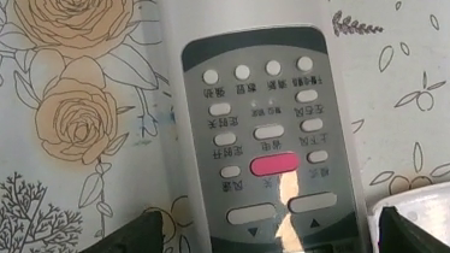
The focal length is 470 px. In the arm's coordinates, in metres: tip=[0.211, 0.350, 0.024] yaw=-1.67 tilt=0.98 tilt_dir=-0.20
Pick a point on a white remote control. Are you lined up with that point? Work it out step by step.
White remote control: at (265, 133)
Going straight down, the gripper lands at: (270, 222)
Offset right in the picture ~ -0.003 m
Offset up in the picture ~ 0.027 m
Picture right, in the arm's axes = (cos(yaw), sin(yaw)) = (cos(-1.67), sin(-1.67)) = (-0.099, -0.995)
Picture up, in the arm's axes = (-sin(yaw), cos(yaw)) = (0.995, -0.099)
Move = offset right * picture right + offset up * picture up = -0.003 * (-0.099, -0.995) + 0.027 * (0.995, -0.099) = (0.027, 0.000) m
Target = tip + move = (0.211, 0.350) + (0.027, 0.000) = (0.238, 0.350) m
Length of the move = sqrt(0.027**2 + 0.000**2) = 0.027 m
Lined up (within 0.02 m)? 0.027 >= 0.02, so no
